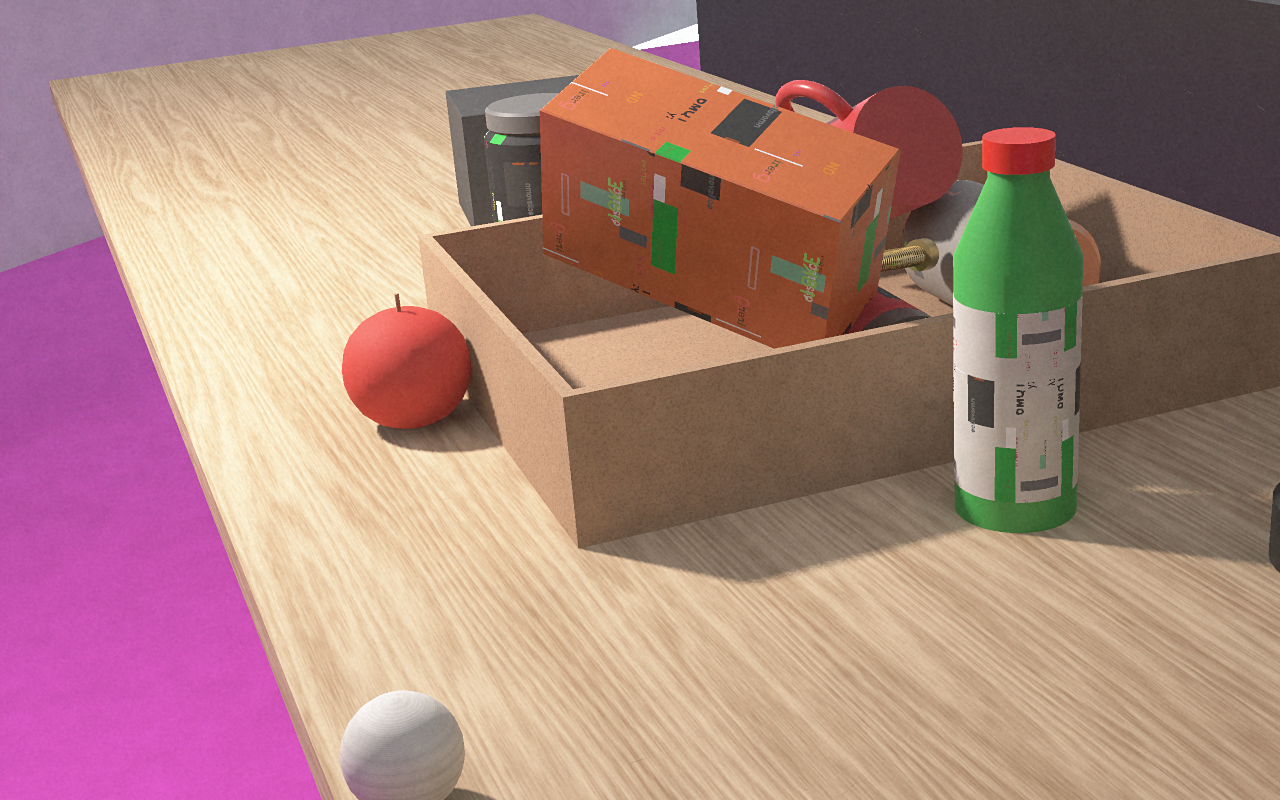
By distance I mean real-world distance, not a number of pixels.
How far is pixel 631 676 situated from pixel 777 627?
0.220ft

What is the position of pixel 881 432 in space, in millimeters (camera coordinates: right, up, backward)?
(116, -16, -774)

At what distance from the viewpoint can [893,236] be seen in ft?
3.542

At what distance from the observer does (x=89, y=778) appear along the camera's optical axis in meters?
1.700

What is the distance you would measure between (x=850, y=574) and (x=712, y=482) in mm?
88

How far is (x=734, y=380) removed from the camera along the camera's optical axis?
29.02 inches

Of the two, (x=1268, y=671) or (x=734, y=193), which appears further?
(x=734, y=193)

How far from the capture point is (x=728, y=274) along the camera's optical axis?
31.76 inches

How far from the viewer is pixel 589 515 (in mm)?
735

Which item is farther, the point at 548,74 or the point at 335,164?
the point at 548,74

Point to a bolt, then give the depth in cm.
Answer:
[912, 256], 92.0 cm

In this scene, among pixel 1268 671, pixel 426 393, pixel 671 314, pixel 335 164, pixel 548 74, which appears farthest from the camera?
pixel 548 74

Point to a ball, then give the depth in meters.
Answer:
[402, 749], 0.538 meters

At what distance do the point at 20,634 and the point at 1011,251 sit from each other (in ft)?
5.447

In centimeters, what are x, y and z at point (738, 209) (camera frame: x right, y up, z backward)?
(4.7, 9.2, -77.6)

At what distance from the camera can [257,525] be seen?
31.05 inches

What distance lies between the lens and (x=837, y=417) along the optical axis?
763 millimetres

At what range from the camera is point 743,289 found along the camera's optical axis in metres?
0.808

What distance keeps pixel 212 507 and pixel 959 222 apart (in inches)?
17.79
